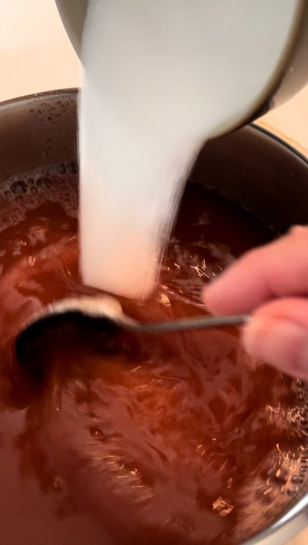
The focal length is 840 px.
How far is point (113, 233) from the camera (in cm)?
53.0
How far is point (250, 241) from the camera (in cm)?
58.7
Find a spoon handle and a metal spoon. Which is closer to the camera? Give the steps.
Spoon handle: pixel (188, 323), depth ≈ 46.1 cm
Metal spoon: pixel (115, 318), depth ≈ 51.6 cm
Depths: 46.1 < 51.6
Closer: spoon handle
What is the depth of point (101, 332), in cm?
53.0
